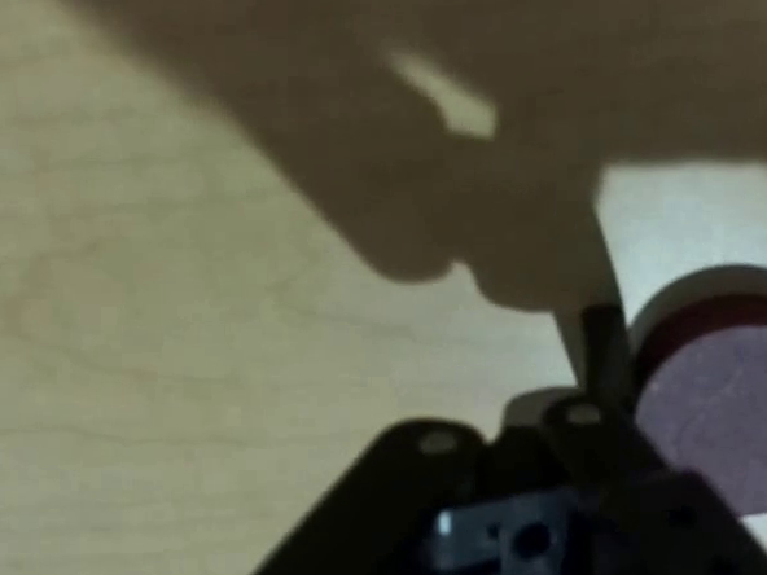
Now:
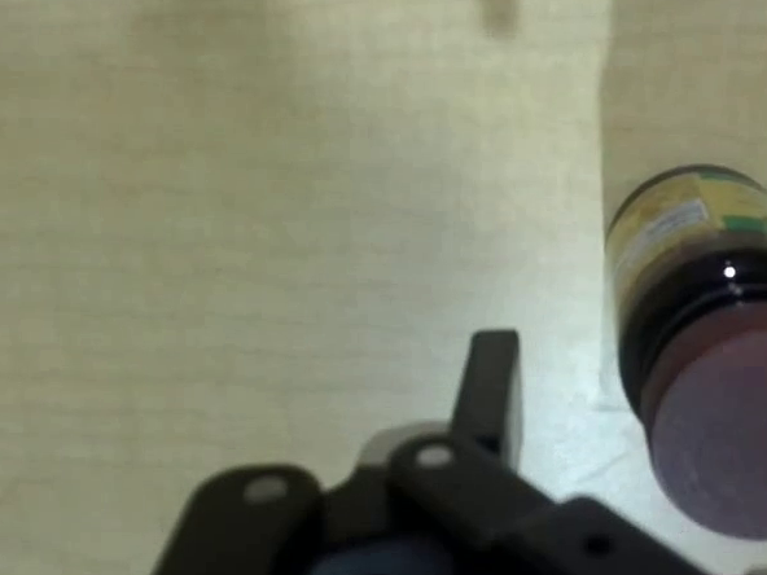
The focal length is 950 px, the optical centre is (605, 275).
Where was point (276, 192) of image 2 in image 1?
out of view
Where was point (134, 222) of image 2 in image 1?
out of view
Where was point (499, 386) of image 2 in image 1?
on the gripper
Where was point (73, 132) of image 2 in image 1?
out of view
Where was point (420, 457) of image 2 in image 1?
on the gripper
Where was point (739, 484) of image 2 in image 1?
moved
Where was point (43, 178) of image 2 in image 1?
out of view
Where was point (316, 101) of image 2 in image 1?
out of view
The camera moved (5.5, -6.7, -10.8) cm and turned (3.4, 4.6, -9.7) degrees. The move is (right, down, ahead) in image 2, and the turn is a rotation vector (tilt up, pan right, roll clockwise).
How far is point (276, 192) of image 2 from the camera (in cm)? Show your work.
Match in image 1: out of view, so can't triangulate
Depth ≈ 23.5 cm
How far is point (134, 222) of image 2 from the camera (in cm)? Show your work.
Match in image 1: out of view, so can't triangulate
Depth ≈ 23.6 cm
